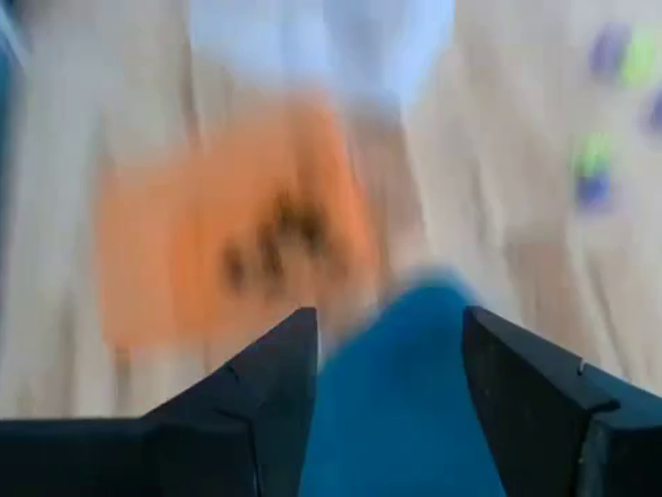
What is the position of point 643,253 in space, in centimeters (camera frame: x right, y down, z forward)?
(18.5, 0.3, 25.3)

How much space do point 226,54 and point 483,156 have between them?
254mm

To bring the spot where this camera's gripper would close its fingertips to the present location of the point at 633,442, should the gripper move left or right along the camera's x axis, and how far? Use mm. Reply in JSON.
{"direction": "right", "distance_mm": 18}

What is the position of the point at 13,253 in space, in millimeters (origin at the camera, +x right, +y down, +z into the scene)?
(-304, 5, 440)

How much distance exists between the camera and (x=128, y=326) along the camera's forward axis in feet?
1.21

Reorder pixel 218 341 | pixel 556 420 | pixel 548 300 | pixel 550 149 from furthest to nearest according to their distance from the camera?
pixel 218 341 > pixel 550 149 > pixel 548 300 > pixel 556 420

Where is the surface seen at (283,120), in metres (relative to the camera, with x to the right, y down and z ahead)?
(-0.038, -0.105, 0.369)

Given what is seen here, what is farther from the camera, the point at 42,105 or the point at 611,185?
the point at 42,105

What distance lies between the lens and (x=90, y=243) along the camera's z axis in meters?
0.41

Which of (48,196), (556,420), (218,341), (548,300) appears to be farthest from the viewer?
(48,196)

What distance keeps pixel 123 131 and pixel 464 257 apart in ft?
1.11

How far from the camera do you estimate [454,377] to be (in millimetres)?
272

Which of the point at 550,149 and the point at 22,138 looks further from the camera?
the point at 22,138

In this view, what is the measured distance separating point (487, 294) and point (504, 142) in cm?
10.6

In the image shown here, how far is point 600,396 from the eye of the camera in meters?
0.06

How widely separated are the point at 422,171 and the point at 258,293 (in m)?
0.15

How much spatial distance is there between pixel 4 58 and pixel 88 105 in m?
0.17

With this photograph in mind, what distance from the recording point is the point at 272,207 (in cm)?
35.1

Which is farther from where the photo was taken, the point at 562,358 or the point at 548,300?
the point at 548,300

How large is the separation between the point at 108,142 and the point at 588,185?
412 millimetres

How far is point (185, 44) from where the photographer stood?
1.423 feet

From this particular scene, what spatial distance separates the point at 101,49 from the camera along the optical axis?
47.6cm

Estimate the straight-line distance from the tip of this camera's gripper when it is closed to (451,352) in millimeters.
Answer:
184

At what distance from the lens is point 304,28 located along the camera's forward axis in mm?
387

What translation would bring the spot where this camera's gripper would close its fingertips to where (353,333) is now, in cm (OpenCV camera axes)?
(0.0, 3.8, 19.1)

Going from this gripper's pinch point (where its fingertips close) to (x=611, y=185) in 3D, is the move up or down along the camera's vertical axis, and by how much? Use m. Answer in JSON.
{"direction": "up", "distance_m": 0.058}

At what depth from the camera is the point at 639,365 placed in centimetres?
24.0
